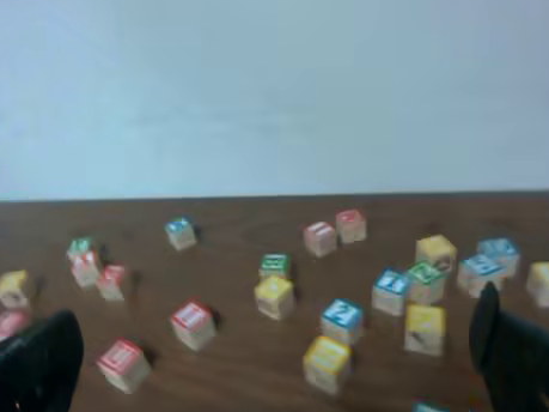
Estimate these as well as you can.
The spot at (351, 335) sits 36.6 cm from the camera.
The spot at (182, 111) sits 60.1 cm from the camera.
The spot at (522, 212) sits 51.5 cm from the camera.
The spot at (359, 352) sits 36.6 cm from the camera.
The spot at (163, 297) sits 47.4 cm from the camera.
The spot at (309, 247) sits 50.7 cm from the camera.
